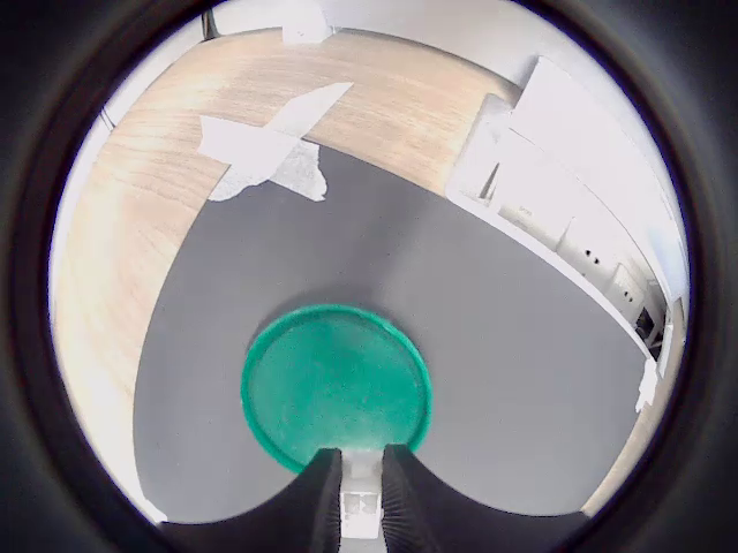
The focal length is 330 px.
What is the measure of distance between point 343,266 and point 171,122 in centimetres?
20.3

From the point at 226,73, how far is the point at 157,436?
0.952 feet

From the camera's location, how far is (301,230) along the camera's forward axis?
0.151 meters

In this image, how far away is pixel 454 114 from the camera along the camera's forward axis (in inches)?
6.67

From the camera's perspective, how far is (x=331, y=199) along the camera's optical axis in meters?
0.155

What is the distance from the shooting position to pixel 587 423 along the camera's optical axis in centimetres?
13.4

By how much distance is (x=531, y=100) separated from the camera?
155 millimetres

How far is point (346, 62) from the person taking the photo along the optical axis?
0.178 m

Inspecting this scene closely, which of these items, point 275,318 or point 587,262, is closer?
point 275,318

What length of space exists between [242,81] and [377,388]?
23.4cm

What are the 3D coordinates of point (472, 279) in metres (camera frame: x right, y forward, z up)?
(0.047, 0.149, 0.003)

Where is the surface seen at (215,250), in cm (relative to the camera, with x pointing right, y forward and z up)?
(-8.1, 14.9, 1.8)

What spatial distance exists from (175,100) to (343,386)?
0.925ft

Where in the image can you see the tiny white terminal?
(359, 505)

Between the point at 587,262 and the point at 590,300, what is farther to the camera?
the point at 587,262

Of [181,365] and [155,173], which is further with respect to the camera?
[155,173]

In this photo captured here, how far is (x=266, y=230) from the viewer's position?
0.496ft

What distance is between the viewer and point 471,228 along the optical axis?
15.4 cm
